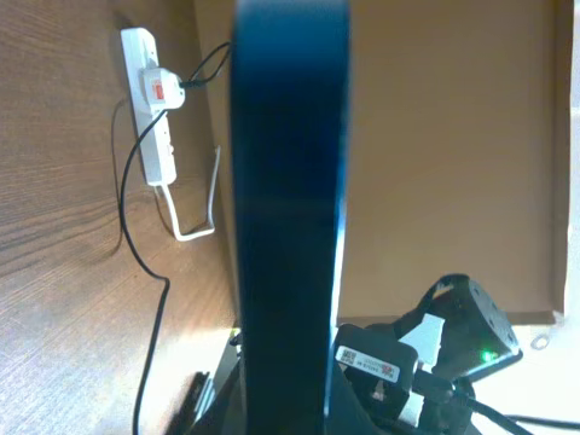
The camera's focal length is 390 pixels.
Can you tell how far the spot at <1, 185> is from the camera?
0.294 m
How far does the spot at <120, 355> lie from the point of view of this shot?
0.435 m
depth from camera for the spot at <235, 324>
0.979 m
